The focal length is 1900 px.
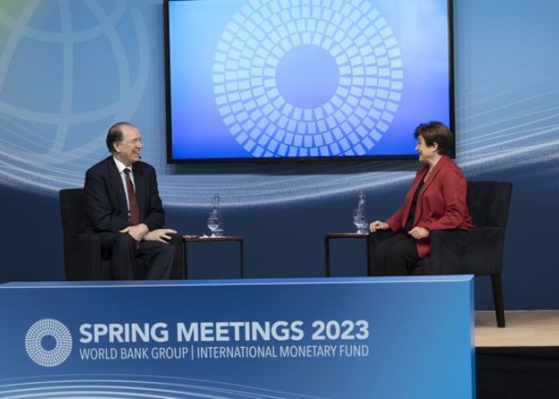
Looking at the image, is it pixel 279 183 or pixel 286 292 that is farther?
pixel 279 183

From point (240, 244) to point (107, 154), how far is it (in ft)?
4.43

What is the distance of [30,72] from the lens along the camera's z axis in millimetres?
13180

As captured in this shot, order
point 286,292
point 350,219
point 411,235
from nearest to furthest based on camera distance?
point 286,292 → point 411,235 → point 350,219

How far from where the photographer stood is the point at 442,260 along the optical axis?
10.8 m

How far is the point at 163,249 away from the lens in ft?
36.4

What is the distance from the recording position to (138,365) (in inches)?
173

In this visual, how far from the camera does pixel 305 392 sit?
4.35m

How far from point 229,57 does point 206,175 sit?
0.85m

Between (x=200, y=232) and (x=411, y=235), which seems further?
(x=200, y=232)

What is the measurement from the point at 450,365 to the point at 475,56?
8583 millimetres

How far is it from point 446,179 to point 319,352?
22.0 ft

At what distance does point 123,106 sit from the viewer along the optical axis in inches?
516

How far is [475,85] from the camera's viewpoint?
12.7 meters

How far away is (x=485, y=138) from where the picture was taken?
503 inches

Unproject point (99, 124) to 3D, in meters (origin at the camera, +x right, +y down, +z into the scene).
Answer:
(-1.24, -0.52, 13.13)

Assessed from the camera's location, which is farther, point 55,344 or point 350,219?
point 350,219

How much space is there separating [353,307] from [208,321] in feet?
1.11

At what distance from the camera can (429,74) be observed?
497 inches

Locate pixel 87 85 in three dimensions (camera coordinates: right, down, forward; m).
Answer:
(-1.32, -0.78, 13.12)

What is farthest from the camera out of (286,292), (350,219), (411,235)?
(350,219)

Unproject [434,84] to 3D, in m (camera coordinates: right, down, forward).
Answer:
(1.02, -0.76, 12.62)

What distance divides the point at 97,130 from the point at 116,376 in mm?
8835
